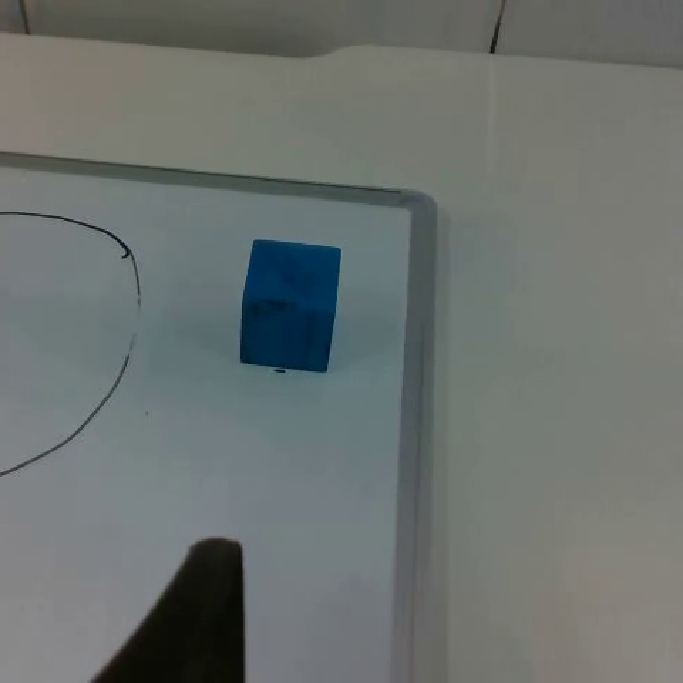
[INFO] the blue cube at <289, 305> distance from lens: 44.5 cm
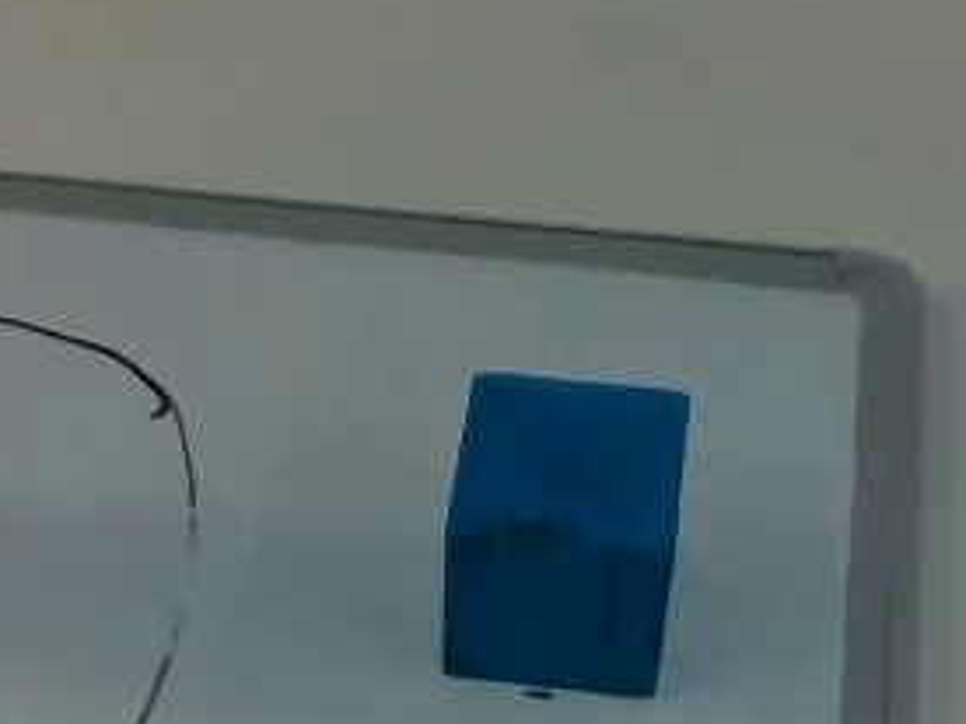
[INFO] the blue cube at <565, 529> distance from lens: 44.5 cm
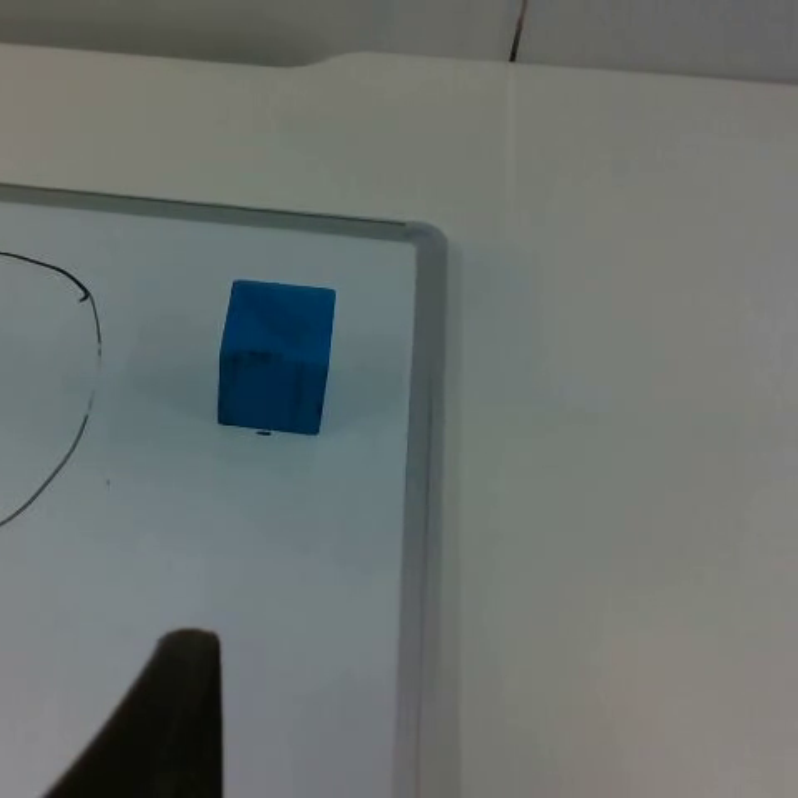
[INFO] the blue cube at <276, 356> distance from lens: 44.4 cm
